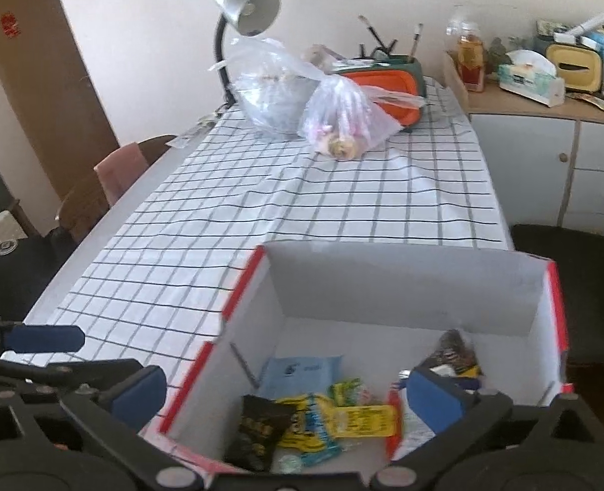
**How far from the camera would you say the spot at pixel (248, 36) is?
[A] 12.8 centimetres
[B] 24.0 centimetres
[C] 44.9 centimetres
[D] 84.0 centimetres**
D

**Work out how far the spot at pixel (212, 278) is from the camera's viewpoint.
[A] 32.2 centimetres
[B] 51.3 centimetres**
B

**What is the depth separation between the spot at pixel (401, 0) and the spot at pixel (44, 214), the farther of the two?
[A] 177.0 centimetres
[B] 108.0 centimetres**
B

